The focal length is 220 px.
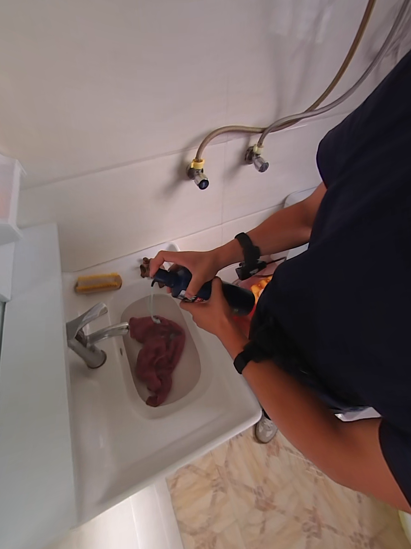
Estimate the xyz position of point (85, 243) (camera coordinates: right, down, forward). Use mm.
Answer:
(-376, -96, 688)

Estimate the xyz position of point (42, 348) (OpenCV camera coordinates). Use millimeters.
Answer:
(-329, 150, 443)

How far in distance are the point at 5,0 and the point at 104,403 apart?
0.761 meters

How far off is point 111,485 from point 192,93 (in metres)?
0.858

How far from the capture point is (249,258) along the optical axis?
19.88 inches

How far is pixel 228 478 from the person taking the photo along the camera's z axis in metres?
1.125

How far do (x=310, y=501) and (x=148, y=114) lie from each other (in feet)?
5.541

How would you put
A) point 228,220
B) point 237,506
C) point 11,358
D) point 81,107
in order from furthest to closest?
point 237,506 > point 228,220 > point 81,107 > point 11,358

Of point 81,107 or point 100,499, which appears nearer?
point 100,499

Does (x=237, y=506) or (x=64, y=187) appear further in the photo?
(x=237, y=506)

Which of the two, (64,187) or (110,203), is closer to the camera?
(64,187)

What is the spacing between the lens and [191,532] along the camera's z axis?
100.0 centimetres

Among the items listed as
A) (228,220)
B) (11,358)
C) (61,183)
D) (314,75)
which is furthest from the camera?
(228,220)

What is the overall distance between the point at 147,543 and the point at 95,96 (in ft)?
5.018

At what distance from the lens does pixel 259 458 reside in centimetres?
116.2

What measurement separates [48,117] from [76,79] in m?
0.092

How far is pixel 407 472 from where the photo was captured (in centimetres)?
21.3

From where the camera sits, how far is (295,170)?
0.851 meters

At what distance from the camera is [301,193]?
3.035 feet

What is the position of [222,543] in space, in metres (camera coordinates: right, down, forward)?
(0.076, 1.213, 0.988)

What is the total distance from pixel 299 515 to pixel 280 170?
154.7cm

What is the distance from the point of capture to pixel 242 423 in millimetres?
486

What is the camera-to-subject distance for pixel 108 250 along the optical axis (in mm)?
740
